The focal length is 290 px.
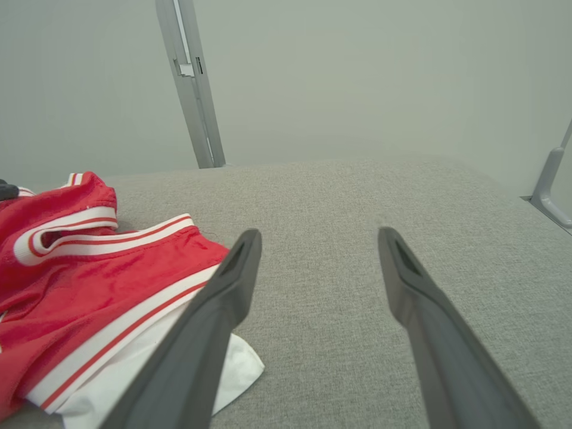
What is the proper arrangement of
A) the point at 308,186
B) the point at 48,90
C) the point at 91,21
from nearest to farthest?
1. the point at 308,186
2. the point at 91,21
3. the point at 48,90

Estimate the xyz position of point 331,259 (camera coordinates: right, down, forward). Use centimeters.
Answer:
(4.2, 4.2, 27.0)

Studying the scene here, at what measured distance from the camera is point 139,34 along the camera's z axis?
633 millimetres

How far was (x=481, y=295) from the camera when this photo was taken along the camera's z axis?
8.93 inches

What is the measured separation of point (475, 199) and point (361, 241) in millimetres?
178

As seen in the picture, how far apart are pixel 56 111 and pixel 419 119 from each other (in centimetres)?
89.3

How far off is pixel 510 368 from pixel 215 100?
73.2 cm

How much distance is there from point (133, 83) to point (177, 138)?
15.0 cm

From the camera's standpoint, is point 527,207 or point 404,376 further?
point 527,207

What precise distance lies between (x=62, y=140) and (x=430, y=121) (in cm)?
93.6

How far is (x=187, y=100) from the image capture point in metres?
0.710

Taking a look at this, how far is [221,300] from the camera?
0.252 feet

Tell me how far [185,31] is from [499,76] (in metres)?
0.750

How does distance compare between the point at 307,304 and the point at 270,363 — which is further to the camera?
the point at 307,304

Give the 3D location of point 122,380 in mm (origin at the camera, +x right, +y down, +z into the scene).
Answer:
(-93, 94, 170)

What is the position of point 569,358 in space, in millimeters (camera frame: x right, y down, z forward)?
(197, 101, 182)

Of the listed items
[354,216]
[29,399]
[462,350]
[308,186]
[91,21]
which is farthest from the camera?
[91,21]

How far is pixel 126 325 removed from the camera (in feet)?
0.627

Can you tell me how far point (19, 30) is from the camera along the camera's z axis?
621 millimetres

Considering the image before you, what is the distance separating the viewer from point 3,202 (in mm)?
231

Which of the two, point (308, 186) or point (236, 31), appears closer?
point (308, 186)

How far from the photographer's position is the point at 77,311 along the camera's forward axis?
0.658ft

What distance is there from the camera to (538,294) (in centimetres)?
22.4
